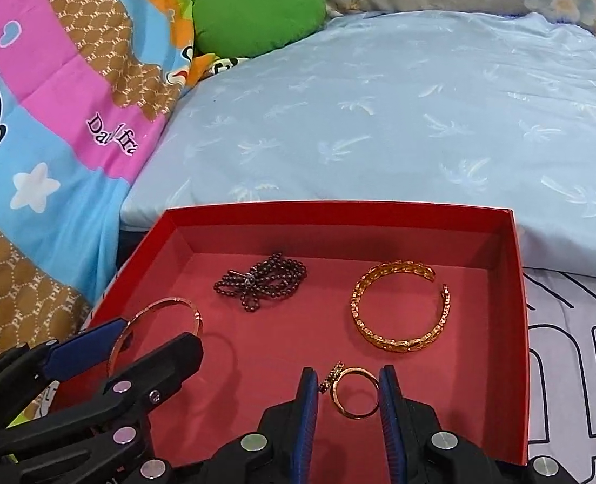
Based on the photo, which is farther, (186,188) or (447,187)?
(186,188)

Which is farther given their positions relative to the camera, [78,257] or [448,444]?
[78,257]

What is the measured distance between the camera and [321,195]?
8.69 inches

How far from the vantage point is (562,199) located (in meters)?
0.162

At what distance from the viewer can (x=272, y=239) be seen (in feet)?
0.757

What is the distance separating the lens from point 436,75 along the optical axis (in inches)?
13.65

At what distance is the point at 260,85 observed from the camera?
0.473 meters

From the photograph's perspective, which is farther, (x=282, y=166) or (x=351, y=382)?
(x=282, y=166)

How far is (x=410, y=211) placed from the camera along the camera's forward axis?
174 millimetres

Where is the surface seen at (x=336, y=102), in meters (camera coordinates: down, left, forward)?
(-0.151, -0.036, 0.336)

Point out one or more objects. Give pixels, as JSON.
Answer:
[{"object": "bangle", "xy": [169, 302]}, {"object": "small gold ring", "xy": [354, 415]}]

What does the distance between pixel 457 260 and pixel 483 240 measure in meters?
0.022

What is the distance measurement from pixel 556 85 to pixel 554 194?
0.832 feet

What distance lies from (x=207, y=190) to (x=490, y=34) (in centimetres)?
62.2

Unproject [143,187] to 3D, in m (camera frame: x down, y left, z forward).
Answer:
(-0.062, 0.165, 0.328)

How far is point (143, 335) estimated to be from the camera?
0.738ft

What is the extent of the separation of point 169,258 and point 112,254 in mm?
117

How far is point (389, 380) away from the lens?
0.332ft
